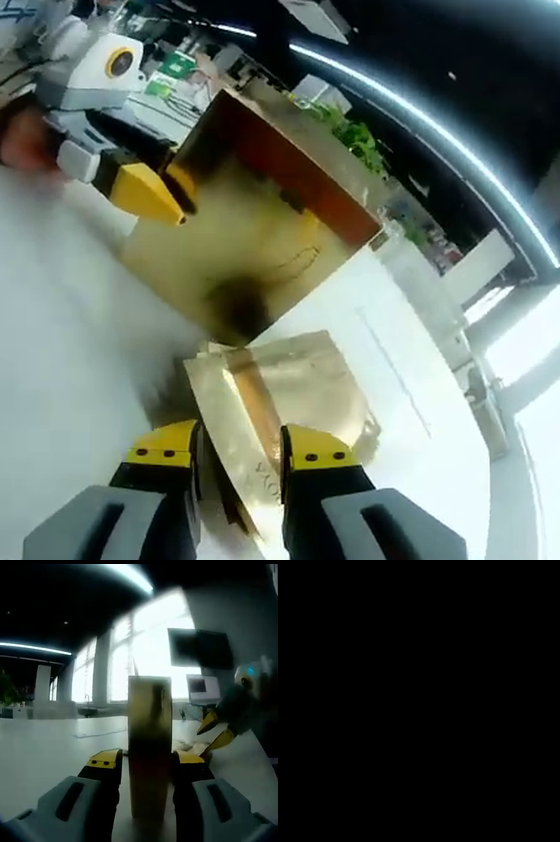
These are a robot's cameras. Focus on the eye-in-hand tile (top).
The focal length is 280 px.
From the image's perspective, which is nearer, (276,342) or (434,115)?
(276,342)

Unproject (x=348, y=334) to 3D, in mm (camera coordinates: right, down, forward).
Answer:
(103, 80, 399)

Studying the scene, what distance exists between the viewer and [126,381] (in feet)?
0.452

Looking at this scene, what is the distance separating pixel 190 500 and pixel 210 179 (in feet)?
0.515

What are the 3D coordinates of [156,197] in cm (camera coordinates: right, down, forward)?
(-6.8, -4.8, 13.9)

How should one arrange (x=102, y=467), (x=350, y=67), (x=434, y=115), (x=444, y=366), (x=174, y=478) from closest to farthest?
(x=174, y=478) < (x=102, y=467) < (x=444, y=366) < (x=434, y=115) < (x=350, y=67)

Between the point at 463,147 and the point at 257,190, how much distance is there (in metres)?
4.219

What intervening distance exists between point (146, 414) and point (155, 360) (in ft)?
0.130

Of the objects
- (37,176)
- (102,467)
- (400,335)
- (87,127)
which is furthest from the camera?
(400,335)

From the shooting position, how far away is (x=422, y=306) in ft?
3.495

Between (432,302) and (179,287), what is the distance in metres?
1.126

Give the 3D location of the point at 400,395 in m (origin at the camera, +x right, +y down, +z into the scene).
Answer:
(0.204, 0.186, 0.399)

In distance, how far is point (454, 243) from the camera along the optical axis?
479.5 centimetres

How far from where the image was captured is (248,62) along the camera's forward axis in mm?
4636

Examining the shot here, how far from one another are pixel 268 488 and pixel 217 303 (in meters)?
0.130

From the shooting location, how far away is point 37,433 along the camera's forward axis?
7.8 cm

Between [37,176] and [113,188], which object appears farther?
[37,176]

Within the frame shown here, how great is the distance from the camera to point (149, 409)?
5.36 inches

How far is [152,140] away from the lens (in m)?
0.182

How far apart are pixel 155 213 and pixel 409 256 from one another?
3.880 ft

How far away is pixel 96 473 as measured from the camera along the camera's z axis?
88 mm

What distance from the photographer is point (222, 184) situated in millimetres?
153
